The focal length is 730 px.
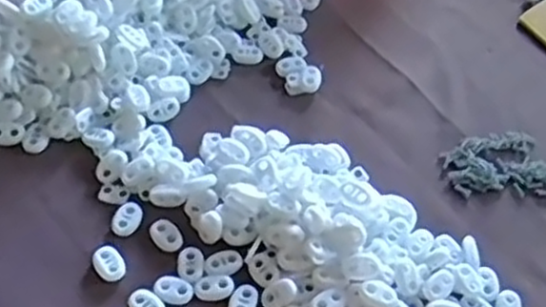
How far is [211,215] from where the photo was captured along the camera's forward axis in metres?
0.440

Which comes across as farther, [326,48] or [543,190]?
[326,48]

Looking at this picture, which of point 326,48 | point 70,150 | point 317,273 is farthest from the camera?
point 326,48

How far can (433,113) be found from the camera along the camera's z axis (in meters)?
0.532

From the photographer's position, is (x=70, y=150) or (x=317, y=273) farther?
(x=70, y=150)

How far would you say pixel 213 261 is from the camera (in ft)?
1.436

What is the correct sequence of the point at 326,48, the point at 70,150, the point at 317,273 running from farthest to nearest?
the point at 326,48
the point at 70,150
the point at 317,273

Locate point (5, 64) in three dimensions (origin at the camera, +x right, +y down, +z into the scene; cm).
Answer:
(-17.5, -5.8, 50.1)

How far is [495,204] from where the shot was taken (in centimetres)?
48.5

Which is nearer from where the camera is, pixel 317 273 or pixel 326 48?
pixel 317 273

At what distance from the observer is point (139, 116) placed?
1.624ft

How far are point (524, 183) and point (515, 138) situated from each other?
0.040m

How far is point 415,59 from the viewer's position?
0.557 meters

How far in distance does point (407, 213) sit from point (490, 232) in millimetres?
58

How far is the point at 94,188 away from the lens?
471mm

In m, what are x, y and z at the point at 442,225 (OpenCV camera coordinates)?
(0.110, 0.046, 0.464)

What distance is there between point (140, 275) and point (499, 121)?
27.8 centimetres

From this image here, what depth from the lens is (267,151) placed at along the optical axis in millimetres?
479

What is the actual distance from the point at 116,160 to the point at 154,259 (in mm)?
74

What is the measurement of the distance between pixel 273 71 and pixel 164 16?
8.9cm

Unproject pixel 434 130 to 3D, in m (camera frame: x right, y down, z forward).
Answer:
(0.118, -0.017, 0.525)

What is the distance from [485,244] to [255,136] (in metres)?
0.163

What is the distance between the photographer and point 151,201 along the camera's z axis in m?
0.461
